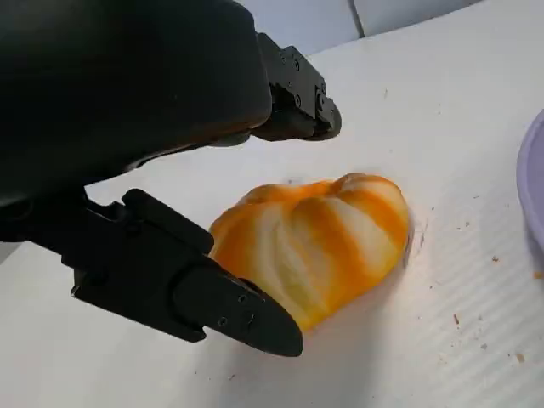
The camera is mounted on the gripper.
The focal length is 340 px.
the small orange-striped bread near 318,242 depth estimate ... 14.3cm
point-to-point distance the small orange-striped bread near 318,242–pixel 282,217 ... 1.9cm
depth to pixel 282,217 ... 14.8cm
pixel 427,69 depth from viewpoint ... 27.6cm
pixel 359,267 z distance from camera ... 14.5cm
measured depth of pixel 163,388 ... 17.5cm
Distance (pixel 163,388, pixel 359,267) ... 12.3cm
